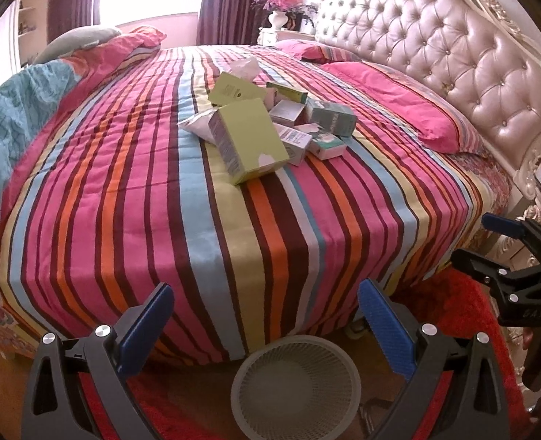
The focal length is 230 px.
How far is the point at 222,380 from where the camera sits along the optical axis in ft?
1.607

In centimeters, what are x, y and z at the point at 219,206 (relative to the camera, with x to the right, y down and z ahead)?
(-5.3, -1.5, 23.0)

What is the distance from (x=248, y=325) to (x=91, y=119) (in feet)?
1.688

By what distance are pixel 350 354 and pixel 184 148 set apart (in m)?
0.695

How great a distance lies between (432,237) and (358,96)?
1.767 feet

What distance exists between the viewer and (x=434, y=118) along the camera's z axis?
1.560 ft

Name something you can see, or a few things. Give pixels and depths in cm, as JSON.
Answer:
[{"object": "bed", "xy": [126, 175], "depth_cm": 24.0}]

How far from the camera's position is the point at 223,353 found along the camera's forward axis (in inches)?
13.11

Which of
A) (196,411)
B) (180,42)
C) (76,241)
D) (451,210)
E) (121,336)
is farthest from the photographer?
(180,42)

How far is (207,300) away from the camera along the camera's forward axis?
0.213m

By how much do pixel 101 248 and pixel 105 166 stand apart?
13.8cm

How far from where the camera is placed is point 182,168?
25.8 cm

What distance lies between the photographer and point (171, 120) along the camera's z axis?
1.108 ft

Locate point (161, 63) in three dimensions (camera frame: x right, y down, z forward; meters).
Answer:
(-0.448, -0.657, 0.688)

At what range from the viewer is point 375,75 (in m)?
0.685

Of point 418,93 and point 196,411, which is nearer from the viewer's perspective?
point 196,411

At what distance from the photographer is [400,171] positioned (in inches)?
13.08
